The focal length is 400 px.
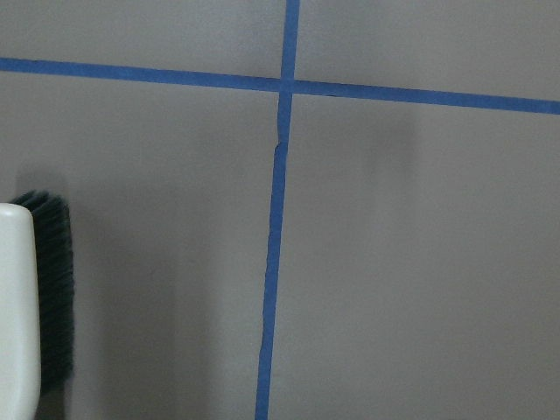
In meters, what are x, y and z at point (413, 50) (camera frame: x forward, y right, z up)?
(0.305, 0.100, 0.120)

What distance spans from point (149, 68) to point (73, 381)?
0.25 m

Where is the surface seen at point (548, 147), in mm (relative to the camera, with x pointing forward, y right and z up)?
(312, 207, 47)

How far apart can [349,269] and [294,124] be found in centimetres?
12.0

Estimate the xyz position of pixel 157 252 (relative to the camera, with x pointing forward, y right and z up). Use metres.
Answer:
(0.313, -0.095, -0.034)

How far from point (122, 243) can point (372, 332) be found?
20.7cm

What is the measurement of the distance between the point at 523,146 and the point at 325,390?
24.6cm

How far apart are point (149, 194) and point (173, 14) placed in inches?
5.33

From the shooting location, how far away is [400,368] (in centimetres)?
32.3

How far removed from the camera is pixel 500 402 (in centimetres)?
32.6

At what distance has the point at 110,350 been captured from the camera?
1.042ft

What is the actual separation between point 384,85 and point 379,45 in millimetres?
30

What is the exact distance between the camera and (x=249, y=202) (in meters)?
0.31

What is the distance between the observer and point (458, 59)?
1.004 feet

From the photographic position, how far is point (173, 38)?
30.1 cm

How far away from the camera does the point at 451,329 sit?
321mm

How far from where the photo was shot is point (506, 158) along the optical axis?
31.2 centimetres

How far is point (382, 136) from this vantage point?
0.31 m
